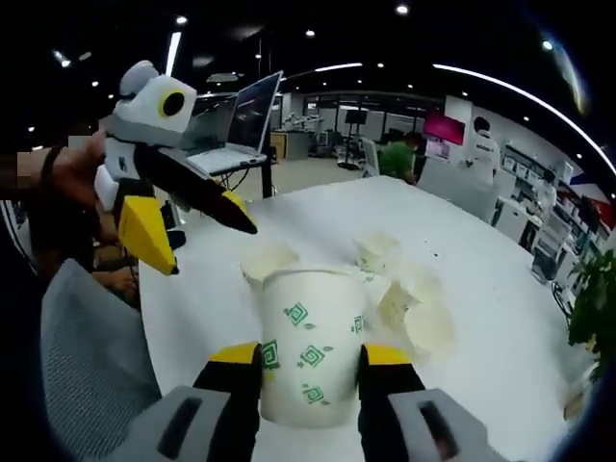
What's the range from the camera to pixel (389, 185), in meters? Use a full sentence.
The distance from the camera to pixel (389, 185) is 0.923 m.

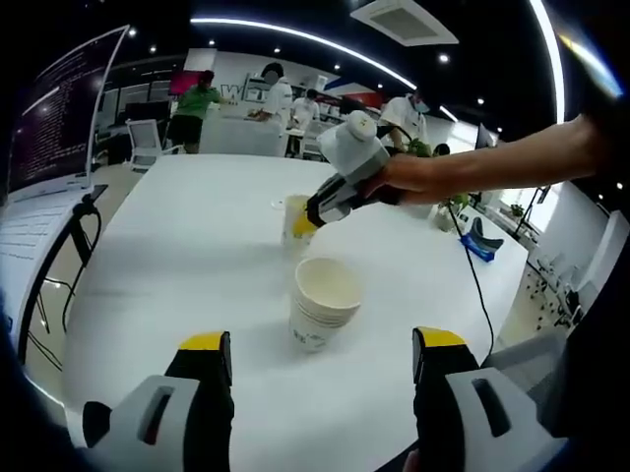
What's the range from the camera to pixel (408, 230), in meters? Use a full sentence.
The distance from the camera to pixel (408, 230) is 0.672 m.

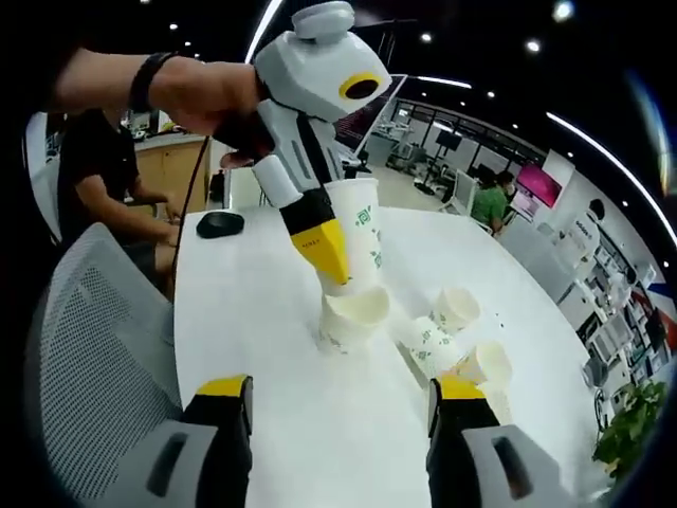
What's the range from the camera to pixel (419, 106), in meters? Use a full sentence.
The distance from the camera to pixel (419, 106) is 4.412 m.

